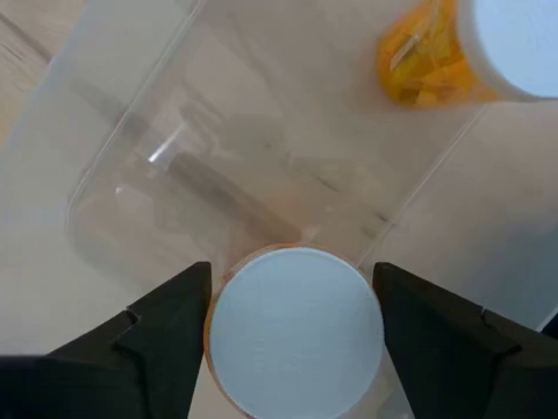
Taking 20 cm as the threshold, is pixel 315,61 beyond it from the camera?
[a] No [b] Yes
[a]
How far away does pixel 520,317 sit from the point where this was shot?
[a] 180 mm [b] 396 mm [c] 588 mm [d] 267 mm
[a]
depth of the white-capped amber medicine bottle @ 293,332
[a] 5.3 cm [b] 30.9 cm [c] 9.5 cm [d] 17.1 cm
[c]
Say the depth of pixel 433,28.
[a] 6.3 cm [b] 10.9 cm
[b]
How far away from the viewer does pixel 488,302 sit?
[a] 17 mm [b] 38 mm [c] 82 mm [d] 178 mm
[d]
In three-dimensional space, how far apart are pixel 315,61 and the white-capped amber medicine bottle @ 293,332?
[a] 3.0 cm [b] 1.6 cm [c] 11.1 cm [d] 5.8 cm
[c]
